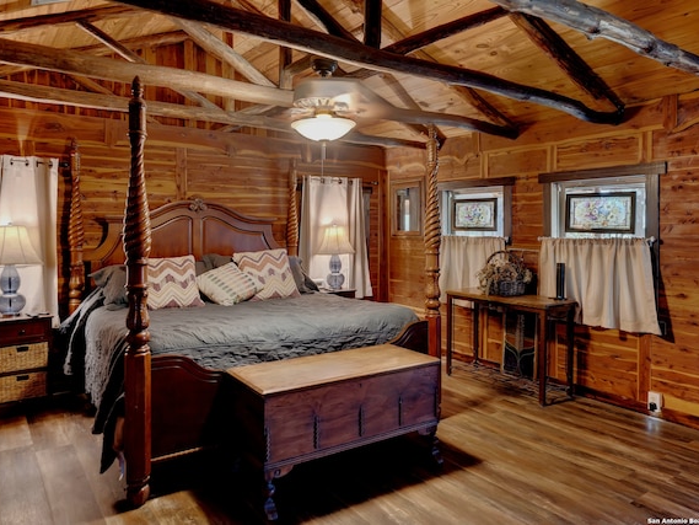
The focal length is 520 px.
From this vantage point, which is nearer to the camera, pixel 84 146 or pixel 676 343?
pixel 676 343

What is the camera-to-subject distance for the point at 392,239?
6486 millimetres

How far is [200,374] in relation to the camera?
2.91 meters

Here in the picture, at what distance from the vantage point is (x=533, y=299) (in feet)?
14.6

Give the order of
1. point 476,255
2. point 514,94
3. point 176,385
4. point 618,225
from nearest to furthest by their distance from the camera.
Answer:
point 176,385, point 514,94, point 618,225, point 476,255

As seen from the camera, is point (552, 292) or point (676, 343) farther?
point (552, 292)

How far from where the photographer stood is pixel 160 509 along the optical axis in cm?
262

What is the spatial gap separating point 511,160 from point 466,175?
22.6 inches

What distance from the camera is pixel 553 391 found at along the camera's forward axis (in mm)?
4507

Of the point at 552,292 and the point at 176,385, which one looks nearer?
the point at 176,385

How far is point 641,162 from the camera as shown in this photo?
3.98 metres

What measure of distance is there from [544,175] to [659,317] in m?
1.55

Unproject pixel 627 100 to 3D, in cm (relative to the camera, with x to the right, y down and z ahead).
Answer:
(221, -129, 405)

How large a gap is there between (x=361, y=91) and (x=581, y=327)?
2.75 metres

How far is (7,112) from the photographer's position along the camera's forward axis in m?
4.26

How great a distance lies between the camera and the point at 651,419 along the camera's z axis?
151 inches

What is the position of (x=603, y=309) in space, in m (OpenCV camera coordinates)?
(2.08, 0.38, 4.16)

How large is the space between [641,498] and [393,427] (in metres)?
1.35

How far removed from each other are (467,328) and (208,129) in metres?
3.39

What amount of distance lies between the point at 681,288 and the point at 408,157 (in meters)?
3.30

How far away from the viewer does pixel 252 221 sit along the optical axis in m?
5.35

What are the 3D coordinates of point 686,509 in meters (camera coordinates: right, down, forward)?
(1.70, 1.25, 2.57)

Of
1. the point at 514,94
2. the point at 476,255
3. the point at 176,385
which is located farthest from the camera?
the point at 476,255
